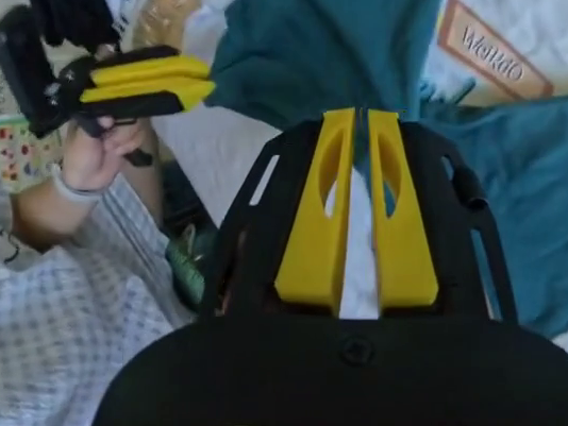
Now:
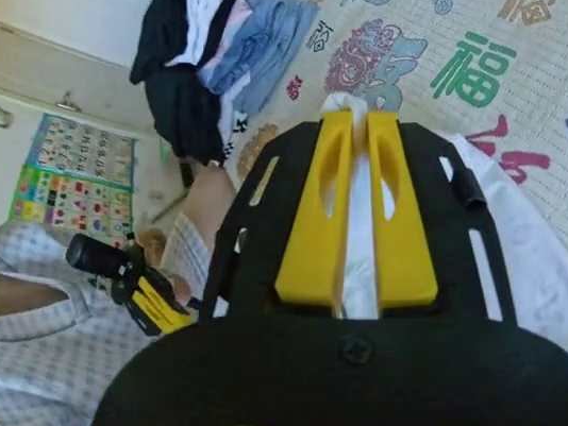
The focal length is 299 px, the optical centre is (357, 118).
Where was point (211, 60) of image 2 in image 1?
out of view
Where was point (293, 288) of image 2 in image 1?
on the gripper
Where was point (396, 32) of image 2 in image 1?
out of view
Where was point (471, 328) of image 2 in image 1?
on the gripper
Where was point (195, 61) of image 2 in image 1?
out of view
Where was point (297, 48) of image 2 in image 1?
out of view
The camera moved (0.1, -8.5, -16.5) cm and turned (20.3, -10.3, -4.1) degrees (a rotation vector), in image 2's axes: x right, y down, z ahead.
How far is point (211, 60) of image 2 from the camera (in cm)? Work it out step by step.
Match in image 1: out of view, so can't triangulate
Estimated depth ≈ 52.6 cm
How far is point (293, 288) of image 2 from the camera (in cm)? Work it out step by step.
Match in image 1: it moves with the camera, so can't triangulate
Estimated depth ≈ 5.9 cm
